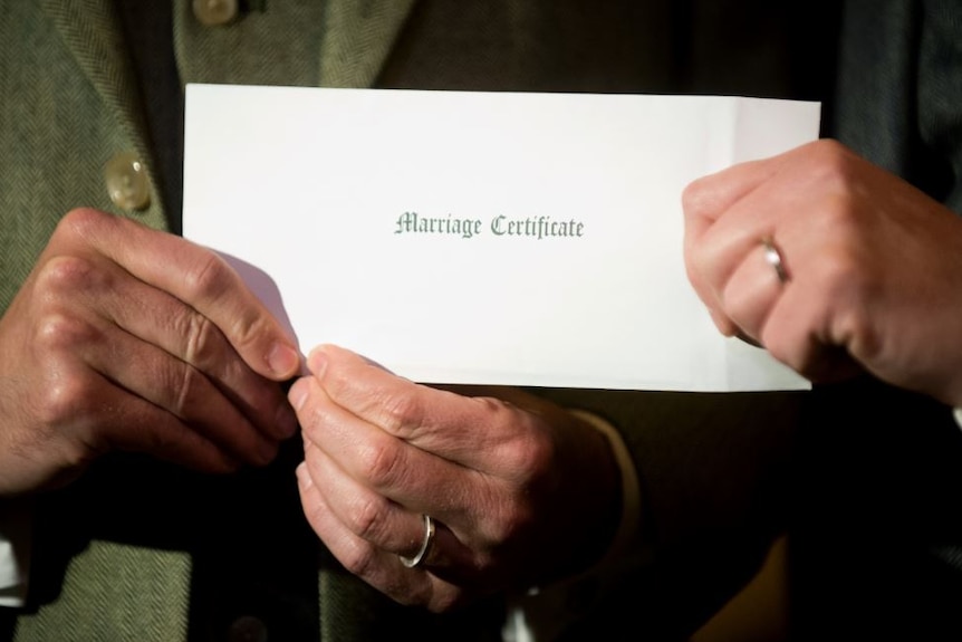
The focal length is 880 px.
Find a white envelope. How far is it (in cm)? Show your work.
Position in the image: (482, 228)
Opposite edges: (188, 188), (808, 384)
Size in the image = sqrt((808 - 188)^2 + (384 - 188)^2) = 650 px
Real size ≈ 22.3 cm
Depth = focal length * real size / size in the image = 880 * 22.3 / 650 = 30.2 cm
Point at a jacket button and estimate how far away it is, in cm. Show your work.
Position in the image: (127, 182)
Opposite edges: (117, 154), (137, 209)
Size in the image = sqrt((137 - 117)^2 + (209 - 154)^2) = 59 px
Real size ≈ 2.2 cm
Depth = focal length * real size / size in the image = 880 * 2.2 / 59 = 32.8 cm
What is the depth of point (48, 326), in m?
0.293
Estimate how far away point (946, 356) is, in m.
0.273
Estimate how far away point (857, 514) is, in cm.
43.8
